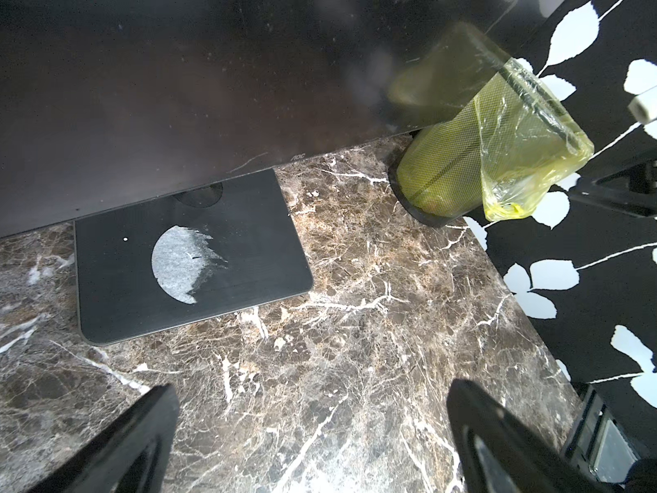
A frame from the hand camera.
Query: What's the distance from my viewpoint to the spot at (473, 444)? A rough figure will do.
Result: roughly 9 centimetres
Query: Looking at this photo, what's the depth of the spot at (61, 243)? A rough figure will do.
Result: roughly 26 centimetres
Query: Now determine: the spot at (129, 142) or the spot at (481, 149), which is farther from the camera?
Result: the spot at (481, 149)
